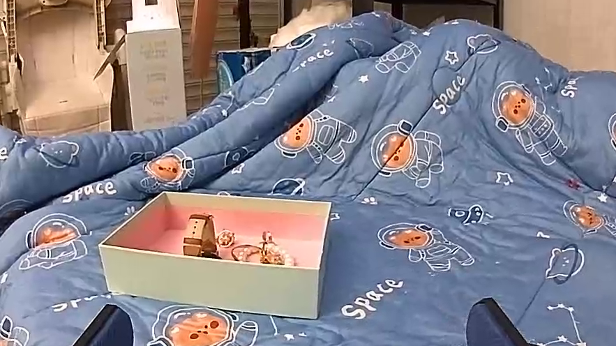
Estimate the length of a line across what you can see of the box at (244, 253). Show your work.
Physical span ~ 22.3 cm
Edge pixels: (104, 239), (325, 261)
Span in the image = sqrt((325 - 104)**2 + (261 - 239)**2) = 222 px
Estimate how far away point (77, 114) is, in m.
1.293
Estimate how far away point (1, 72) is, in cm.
117.6
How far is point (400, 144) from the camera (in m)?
0.597
